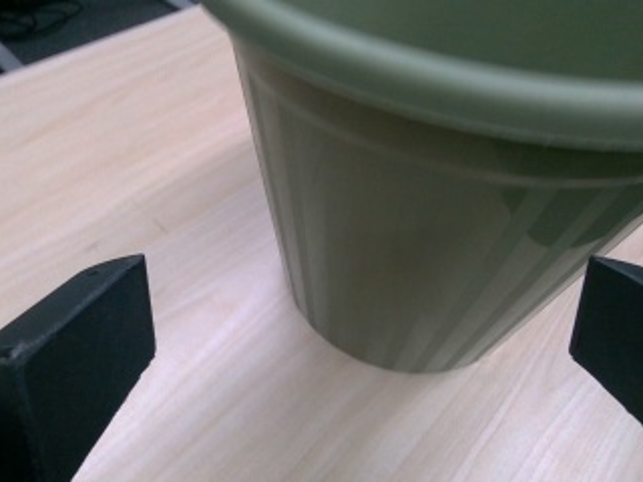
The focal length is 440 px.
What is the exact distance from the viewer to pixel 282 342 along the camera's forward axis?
0.869 feet

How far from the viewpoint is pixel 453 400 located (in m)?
0.247

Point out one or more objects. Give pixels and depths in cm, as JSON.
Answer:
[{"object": "bin", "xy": [461, 201], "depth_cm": 12.5}]

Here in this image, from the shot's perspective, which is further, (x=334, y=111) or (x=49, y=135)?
(x=49, y=135)

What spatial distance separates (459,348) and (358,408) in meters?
0.067

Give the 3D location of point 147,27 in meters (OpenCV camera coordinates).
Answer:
(-0.198, -0.244, 0.495)

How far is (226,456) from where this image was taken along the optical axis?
22.6 cm

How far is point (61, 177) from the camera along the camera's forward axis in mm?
345

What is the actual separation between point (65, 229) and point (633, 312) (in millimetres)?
338

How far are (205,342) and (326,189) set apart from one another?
0.158 metres

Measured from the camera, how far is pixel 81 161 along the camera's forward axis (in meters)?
0.357

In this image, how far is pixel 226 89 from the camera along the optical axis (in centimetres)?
42.4

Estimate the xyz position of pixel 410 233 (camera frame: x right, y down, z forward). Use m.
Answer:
(0.029, -0.002, 0.144)

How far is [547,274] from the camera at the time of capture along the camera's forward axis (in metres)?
0.156

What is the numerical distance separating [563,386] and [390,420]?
10.5cm

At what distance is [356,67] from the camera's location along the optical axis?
0.325 ft

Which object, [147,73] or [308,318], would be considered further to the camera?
[147,73]

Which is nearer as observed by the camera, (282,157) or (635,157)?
(635,157)
